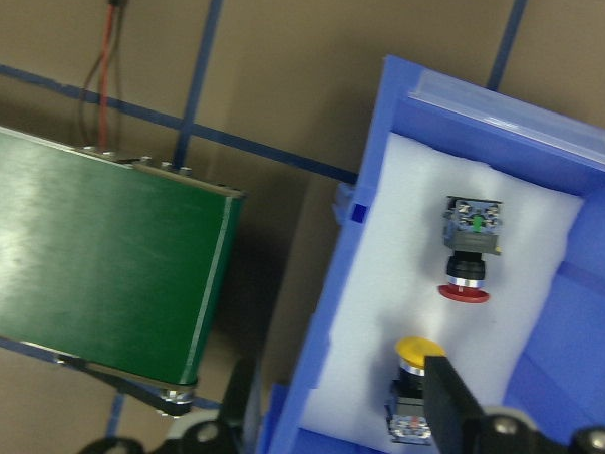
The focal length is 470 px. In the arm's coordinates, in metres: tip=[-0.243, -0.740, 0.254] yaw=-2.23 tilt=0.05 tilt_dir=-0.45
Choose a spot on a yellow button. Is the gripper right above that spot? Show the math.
Yellow button: pixel (411, 349)
Going straight down, the gripper lands at: (329, 299)
Error right in the image ~ 0.067 m
Error up in the image ~ -0.064 m
Image right, in the arm's axes = (cos(yaw), sin(yaw)) = (cos(-2.23), sin(-2.23)) = (-0.612, -0.790)
Image up, in the arm's axes = (-sin(yaw), cos(yaw)) = (0.790, -0.612)
Move = error right * image right + error up * image up = 0.067 * (-0.612, -0.790) + (-0.064) * (0.790, -0.612) = (-0.092, -0.014) m
Target = tip + move = (-0.243, -0.740) + (-0.092, -0.014) = (-0.335, -0.754) m
Length of the move = sqrt((-0.092)**2 + (-0.014)**2) = 0.093 m
Lined up (within 0.02 m)? 0.093 >= 0.02, so no
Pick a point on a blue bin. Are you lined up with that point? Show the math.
Blue bin: pixel (568, 379)
Going straight down, the gripper lands at: (329, 299)
Error right in the image ~ 0.170 m
Error up in the image ~ -0.074 m
Image right, in the arm's axes = (cos(yaw), sin(yaw)) = (cos(-2.23), sin(-2.23)) = (-0.612, -0.790)
Image up, in the arm's axes = (-sin(yaw), cos(yaw)) = (0.790, -0.612)
Move = error right * image right + error up * image up = 0.170 * (-0.612, -0.790) + (-0.074) * (0.790, -0.612) = (-0.163, -0.089) m
Target = tip + move = (-0.243, -0.740) + (-0.163, -0.089) = (-0.406, -0.829) m
Length of the move = sqrt((-0.163)**2 + (-0.089)**2) = 0.186 m
Lined up (within 0.02 m)? 0.186 >= 0.02, so no
